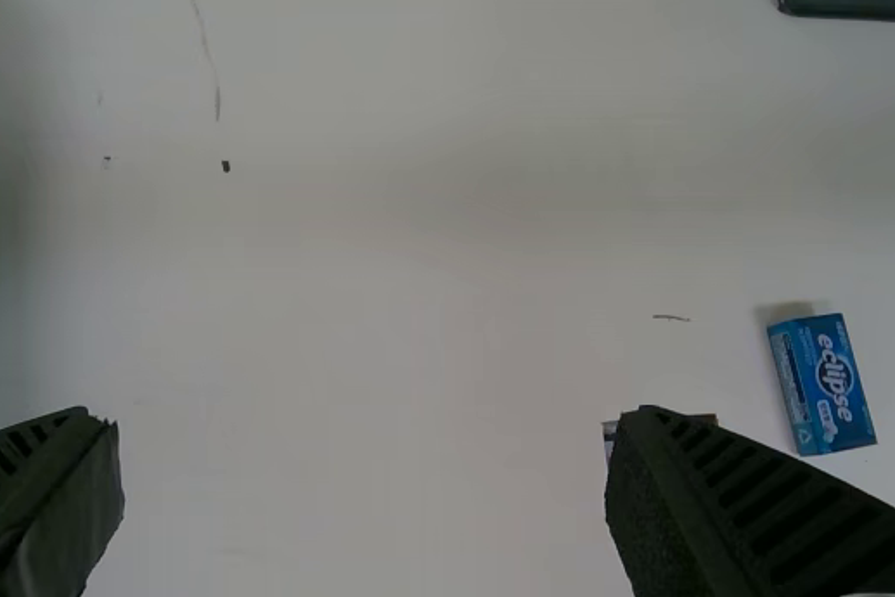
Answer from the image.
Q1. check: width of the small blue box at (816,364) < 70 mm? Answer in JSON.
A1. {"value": true}

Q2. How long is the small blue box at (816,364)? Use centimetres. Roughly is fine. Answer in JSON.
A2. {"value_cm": 7}

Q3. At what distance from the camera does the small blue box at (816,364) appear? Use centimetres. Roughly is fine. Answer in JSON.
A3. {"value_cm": 37}

